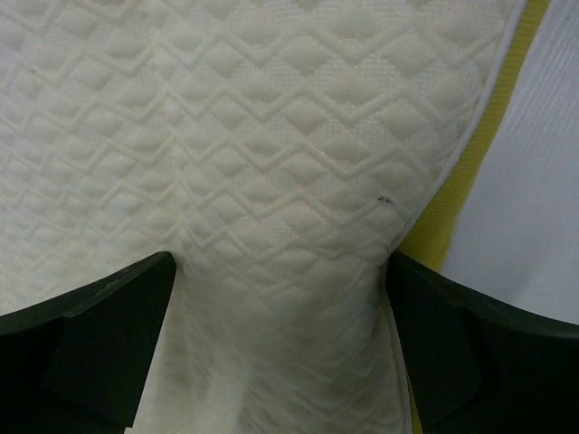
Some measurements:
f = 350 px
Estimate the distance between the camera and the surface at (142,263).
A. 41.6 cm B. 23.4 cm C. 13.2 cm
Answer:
C
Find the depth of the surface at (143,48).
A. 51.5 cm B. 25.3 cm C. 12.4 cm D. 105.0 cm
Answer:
C
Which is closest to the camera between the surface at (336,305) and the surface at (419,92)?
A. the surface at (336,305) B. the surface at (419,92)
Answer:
B
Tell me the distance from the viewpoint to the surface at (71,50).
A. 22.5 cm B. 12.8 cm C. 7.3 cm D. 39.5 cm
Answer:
B
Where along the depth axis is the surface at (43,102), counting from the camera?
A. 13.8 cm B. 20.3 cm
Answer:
A
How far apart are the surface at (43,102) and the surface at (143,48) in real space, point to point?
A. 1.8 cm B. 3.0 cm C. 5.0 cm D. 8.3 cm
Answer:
C
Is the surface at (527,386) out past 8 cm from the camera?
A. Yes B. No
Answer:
B
